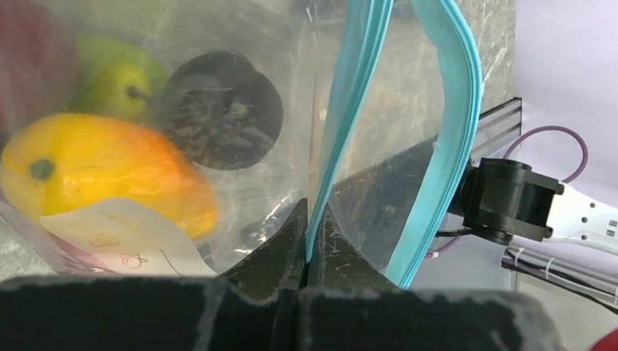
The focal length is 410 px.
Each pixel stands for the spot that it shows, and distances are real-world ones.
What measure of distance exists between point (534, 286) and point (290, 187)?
63.5cm

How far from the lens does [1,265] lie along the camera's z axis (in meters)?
0.247

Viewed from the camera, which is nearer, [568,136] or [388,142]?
[388,142]

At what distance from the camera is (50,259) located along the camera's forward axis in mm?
265

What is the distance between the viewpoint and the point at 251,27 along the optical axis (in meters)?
0.323

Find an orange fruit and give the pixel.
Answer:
(108, 167)

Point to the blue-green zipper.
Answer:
[365,72]

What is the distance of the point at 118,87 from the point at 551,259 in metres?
0.738

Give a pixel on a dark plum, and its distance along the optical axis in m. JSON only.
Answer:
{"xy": [217, 110], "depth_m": 0.311}

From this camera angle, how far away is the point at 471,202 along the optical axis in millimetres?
437

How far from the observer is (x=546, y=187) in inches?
15.77

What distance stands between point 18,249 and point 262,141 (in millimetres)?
175

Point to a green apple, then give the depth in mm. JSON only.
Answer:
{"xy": [118, 77], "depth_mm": 266}

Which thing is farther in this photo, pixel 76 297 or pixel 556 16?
pixel 556 16

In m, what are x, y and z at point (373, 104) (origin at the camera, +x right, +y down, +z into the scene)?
(0.071, -0.077, 0.439)

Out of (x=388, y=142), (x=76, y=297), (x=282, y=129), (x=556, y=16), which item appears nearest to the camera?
(x=76, y=297)

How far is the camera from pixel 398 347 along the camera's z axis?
3.1 cm

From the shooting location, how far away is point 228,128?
318 mm

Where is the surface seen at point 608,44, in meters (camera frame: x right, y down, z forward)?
(0.423, -0.185, 0.542)

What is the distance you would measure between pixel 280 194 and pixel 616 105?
1.711 ft

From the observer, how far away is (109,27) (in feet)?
0.864
